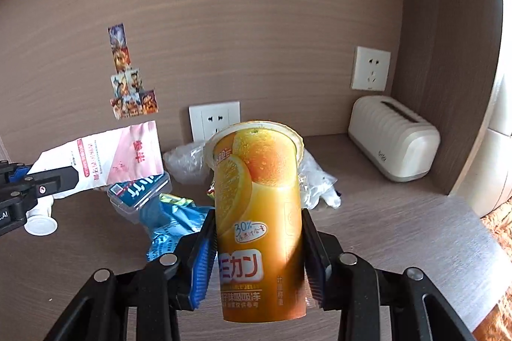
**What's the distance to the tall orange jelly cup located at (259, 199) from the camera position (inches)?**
3.7 inches or so.

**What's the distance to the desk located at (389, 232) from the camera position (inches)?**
10.0 inches or so.

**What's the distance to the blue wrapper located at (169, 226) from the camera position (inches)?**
7.9 inches or so.

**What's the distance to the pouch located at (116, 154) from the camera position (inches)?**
7.0 inches or so.

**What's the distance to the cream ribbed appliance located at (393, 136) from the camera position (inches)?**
12.2 inches or so.

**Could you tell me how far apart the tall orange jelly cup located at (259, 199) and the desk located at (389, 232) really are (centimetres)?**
roughly 24.5 centimetres

